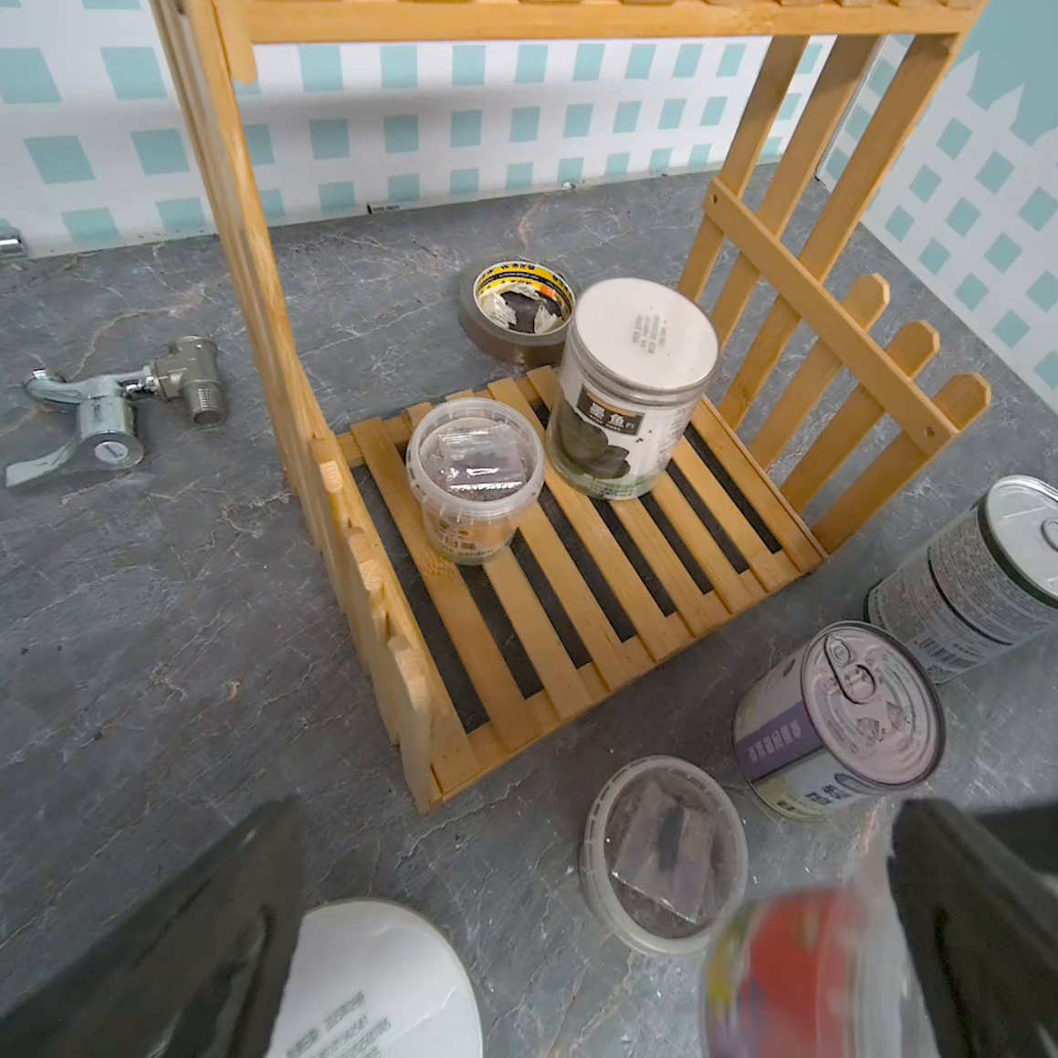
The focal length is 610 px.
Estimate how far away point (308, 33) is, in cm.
13.4
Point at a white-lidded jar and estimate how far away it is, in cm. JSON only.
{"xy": [642, 344], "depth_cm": 33.0}
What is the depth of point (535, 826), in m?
0.304
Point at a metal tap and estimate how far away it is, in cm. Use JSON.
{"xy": [100, 398], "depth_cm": 34.6}
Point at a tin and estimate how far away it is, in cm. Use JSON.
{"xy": [836, 728], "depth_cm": 28.2}
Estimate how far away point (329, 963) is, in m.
0.182
